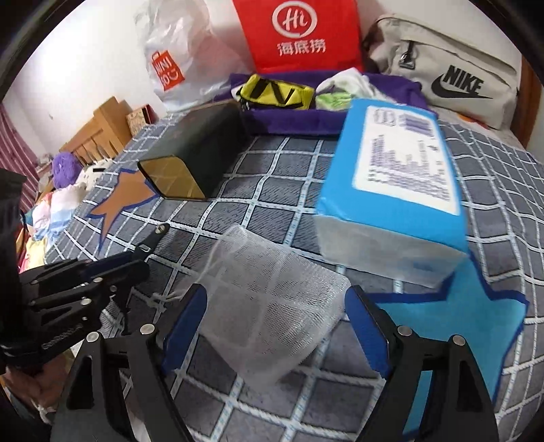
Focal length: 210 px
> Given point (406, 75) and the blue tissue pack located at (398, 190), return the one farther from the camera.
Point (406, 75)
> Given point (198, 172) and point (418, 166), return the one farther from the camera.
Point (198, 172)
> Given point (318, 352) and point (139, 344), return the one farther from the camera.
Point (318, 352)
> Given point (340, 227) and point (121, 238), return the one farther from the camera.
Point (121, 238)
